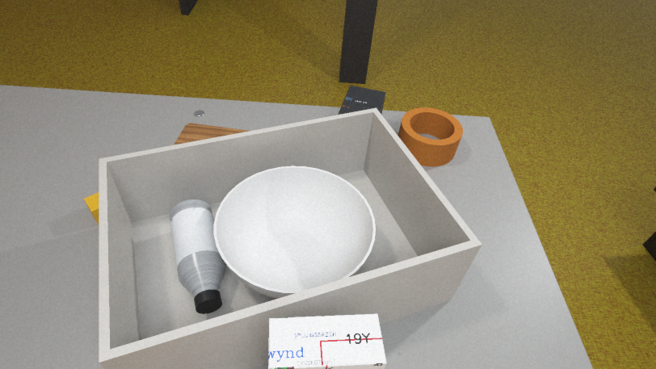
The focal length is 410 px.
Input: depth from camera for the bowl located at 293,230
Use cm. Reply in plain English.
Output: The bowl located at 293,230 appears at a camera distance of 58.4 cm.
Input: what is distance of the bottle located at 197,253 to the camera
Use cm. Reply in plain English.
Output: From the viewpoint of this photo, the bottle located at 197,253 is 48.5 cm away.
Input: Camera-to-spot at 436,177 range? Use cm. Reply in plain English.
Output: The distance between the lens and the spot at 436,177 is 69.1 cm.
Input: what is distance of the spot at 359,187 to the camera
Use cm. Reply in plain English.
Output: The camera is separated from the spot at 359,187 by 65.8 cm.
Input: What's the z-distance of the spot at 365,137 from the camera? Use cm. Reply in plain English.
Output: Looking through the camera, the spot at 365,137 is about 63.5 cm away.
